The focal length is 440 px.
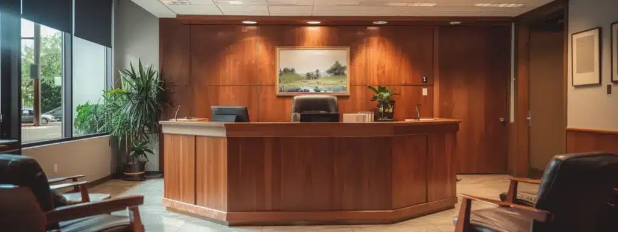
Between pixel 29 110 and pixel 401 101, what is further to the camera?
pixel 401 101

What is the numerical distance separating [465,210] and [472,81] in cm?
577

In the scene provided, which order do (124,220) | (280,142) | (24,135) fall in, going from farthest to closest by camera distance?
(24,135), (280,142), (124,220)

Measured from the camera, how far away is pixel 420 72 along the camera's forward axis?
26.2 ft

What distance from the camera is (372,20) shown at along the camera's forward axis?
7.75 metres

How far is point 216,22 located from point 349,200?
4550mm

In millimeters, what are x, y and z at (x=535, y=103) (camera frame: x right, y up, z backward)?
(3962, 217, -7789)

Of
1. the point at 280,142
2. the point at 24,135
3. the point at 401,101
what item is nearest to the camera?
the point at 280,142

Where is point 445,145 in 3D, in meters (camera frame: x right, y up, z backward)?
(1.57, -0.34, -5.14)

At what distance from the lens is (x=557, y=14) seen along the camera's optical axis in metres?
6.99

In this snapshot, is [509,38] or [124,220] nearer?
[124,220]

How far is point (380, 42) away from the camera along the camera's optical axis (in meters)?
7.95

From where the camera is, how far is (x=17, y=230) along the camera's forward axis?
85.4 inches

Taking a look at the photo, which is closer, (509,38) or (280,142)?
(280,142)

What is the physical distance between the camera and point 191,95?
7.83 meters

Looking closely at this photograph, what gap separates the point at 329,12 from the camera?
24.2 ft

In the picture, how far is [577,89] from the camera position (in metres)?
6.17

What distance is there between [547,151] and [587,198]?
5.88 metres

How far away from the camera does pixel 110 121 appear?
730cm

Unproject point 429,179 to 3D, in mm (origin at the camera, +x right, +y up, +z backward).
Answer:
(1337, -707, -4934)

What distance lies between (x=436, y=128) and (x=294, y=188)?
1768 mm

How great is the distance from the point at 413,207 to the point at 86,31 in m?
5.43

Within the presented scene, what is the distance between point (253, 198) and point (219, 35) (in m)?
4.17
